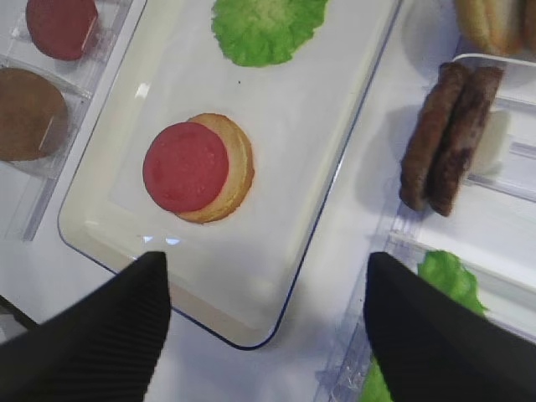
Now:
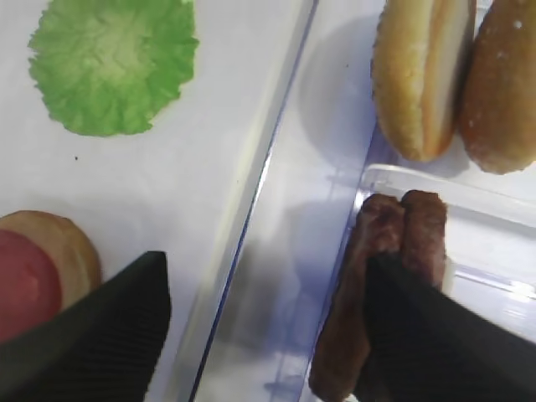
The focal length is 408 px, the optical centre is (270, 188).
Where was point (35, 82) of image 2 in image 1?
[214, 34]
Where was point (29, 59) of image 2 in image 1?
[212, 18]
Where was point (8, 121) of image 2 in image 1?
[196, 61]
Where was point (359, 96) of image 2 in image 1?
[451, 27]
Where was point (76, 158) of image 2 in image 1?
[239, 82]
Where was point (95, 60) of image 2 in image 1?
[255, 17]
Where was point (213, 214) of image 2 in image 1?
[333, 117]
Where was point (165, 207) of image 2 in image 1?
[298, 113]
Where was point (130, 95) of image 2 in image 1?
[278, 37]
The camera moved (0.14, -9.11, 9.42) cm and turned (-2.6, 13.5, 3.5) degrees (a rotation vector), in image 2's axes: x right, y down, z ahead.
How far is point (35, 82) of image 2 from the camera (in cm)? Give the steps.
Match in image 1: (214, 34)
Lens distortion: small
Without the rotation = (214, 34) rotated by (2.6, -13.5, -3.5) degrees = (98, 8)
Shift in y = 8 - 82 = -74 px
Pixels from centre = 8 - 188 = -180 px
Depth = (focal length · move down - pixels from centre · move ahead) / shift = (408 · (-9.11) - (-180) · 9.42) / (-74) = (-3716.88 - (-1695.6)) / (-74) = -2021.28 / (-74) = 27.3 cm
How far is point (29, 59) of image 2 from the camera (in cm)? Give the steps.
Match in image 1: (212, 18)
Lens distortion: small
Without the rotation = (212, 18) rotated by (2.6, -13.5, -3.5) degrees = (94, -10)
Shift in y = -10 - 59 = -69 px
Pixels from centre = -10 - 188 = -198 px
Depth = (focal length · move down - pixels from centre · move ahead) / shift = (408 · (-9.11) - (-198) · 9.42) / (-69) = (-3716.88 - (-1865.16)) / (-69) = -1851.72 / (-69) = 26.8 cm
